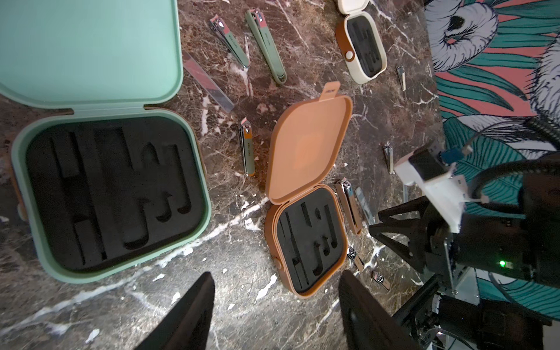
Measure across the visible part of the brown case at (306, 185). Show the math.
Actual size ≈ 20.5 cm
Edges: (303, 297), (310, 100)
Apparent size = √((310 - 303)² + (297 - 100)²) = 197 px
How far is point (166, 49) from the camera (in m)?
0.15
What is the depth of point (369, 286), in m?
0.32
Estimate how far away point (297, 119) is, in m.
0.16
